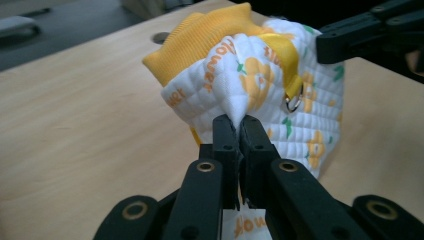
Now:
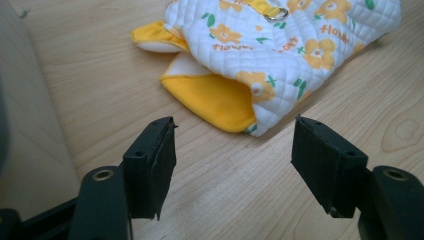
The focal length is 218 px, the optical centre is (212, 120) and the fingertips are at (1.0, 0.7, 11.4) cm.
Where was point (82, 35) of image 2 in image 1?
[35, 162]
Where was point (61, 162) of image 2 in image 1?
out of view
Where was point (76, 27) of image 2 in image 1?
[29, 153]
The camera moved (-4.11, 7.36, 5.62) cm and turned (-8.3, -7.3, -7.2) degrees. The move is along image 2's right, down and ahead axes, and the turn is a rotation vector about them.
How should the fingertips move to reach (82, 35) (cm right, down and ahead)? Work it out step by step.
In image 1: (35, 162)
Lens distortion: small
With the camera's turn undone = (35, 162) rotated by (8.3, 7.3, 7.2) degrees = (77, 109)
Shift in y = 109 − 35 = 74 px
Pixels from centre = 109 − 120 = -11 px
Depth = (focal length × move down − pixels from centre × move ahead) / shift = (218 × 7.36 − (-11) × 5.62) / 74 = (1604.48 − (-61.82)) / 74 = 1666.3 / 74 = 22.5 cm
Right of the camera ≈ -13.6 cm
Down from the camera ≈ -8.8 cm
From the fingertips = (right, down, depth) − fingertips = (-13.6, -8.8, 22.5) − (1.0, 0.7, 11.4) = (-14.6, -9.5, 11.1) cm
Between the fingers? no
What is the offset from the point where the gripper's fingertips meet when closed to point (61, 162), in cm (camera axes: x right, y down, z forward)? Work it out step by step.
In image 1: out of view, so can't triangulate
Depth ≈ 12.4 cm
Right of the camera = (x − centre x) × depth / focal length = (61 − 212) × 12.4 / 218 = -8.6 cm
Down from the camera = (y − centre y) × depth / focal length = (162 − 120) × 12.4 / 218 = 2.4 cm
From the fingertips = (right, down, depth) − fingertips = (-8.6, 2.4, 12.4) − (1.0, 0.7, 11.4) = (-9.6, 1.7, 1.0) cm
Between the fingers? no
